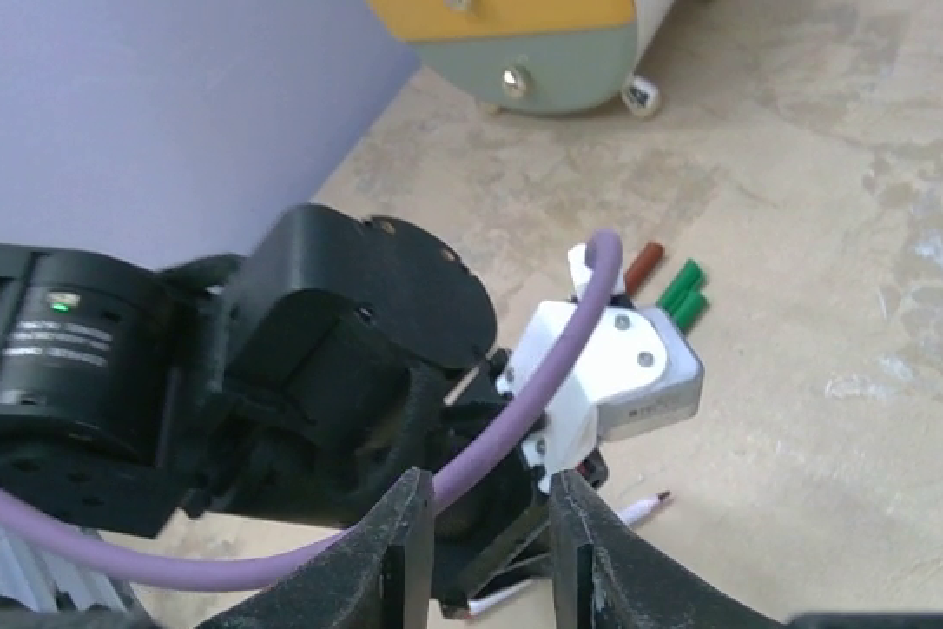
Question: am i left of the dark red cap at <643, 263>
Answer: Yep.

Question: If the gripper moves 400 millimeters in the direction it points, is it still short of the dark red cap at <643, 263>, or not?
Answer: Nope.

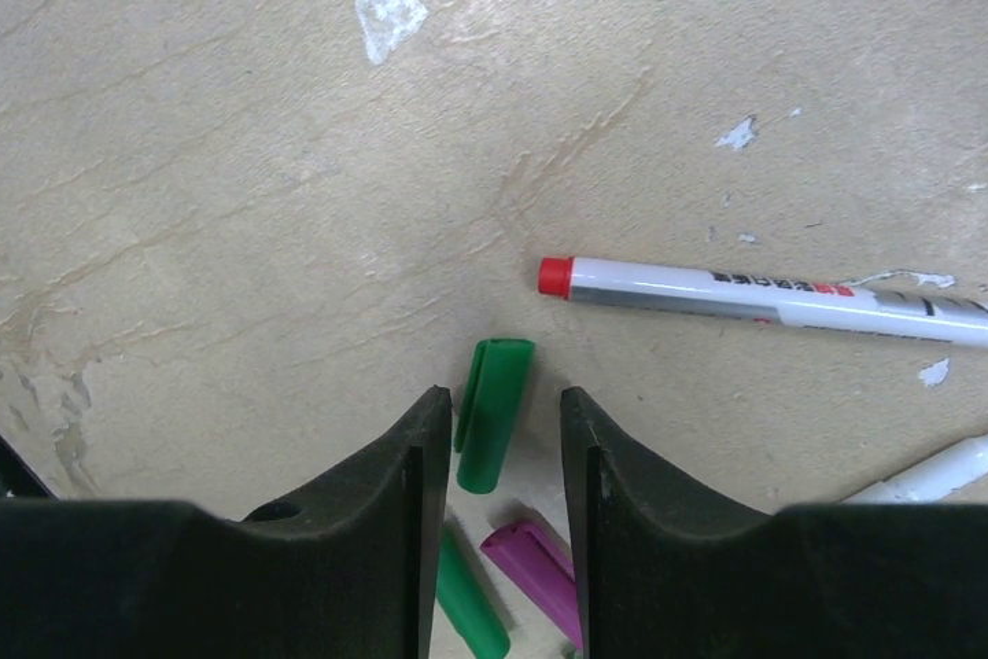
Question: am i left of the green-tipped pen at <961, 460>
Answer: Yep.

